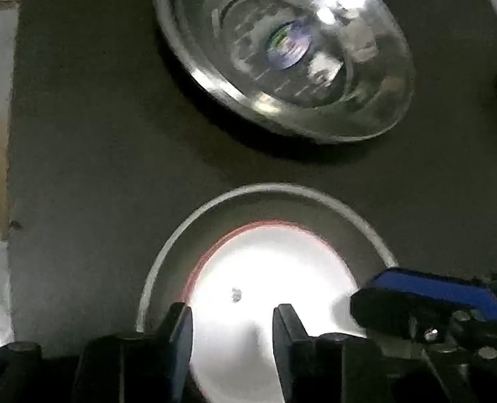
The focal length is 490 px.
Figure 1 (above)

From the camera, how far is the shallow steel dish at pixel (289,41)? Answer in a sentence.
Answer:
The estimated depth of the shallow steel dish at pixel (289,41) from the camera is 12.2 inches.
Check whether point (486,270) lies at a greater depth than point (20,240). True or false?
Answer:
True
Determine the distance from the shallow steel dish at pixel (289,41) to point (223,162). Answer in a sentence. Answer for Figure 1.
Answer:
The actual distance between the shallow steel dish at pixel (289,41) and point (223,162) is close to 4.0 inches.
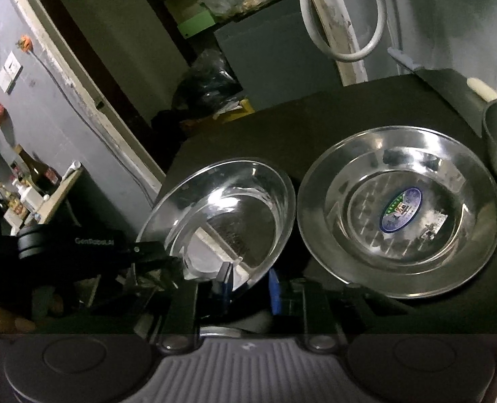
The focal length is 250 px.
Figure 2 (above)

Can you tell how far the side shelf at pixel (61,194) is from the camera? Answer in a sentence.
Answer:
Seen from the camera, the side shelf at pixel (61,194) lies at a depth of 28.5 inches.
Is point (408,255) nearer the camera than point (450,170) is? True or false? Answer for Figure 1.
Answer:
True
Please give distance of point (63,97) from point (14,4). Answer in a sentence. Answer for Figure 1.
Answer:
The segment joining point (63,97) and point (14,4) has a length of 40.4 inches.
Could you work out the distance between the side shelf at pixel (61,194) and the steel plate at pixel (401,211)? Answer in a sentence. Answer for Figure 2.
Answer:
From the side shelf at pixel (61,194) to the steel plate at pixel (401,211) it is 38.3 inches.
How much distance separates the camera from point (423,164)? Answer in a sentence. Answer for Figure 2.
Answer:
From where the picture was taken, point (423,164) is about 6.5 inches away.
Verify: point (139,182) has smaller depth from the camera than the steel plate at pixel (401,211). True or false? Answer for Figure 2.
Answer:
False
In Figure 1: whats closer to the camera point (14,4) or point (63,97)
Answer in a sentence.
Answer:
Between point (14,4) and point (63,97), the one that comes first in depth is point (63,97).
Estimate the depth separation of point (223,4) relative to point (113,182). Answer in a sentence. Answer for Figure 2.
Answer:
The distance from the camera to point (223,4) minus the distance to point (113,182) comes out to 15.9 inches.
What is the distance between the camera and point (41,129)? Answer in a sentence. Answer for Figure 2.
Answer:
Point (41,129) appears at a camera distance of 26.9 inches.
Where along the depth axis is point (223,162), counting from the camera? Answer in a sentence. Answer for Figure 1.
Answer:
From where the picture was taken, point (223,162) is about 10.6 inches away.
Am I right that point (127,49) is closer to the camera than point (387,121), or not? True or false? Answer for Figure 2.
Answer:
False
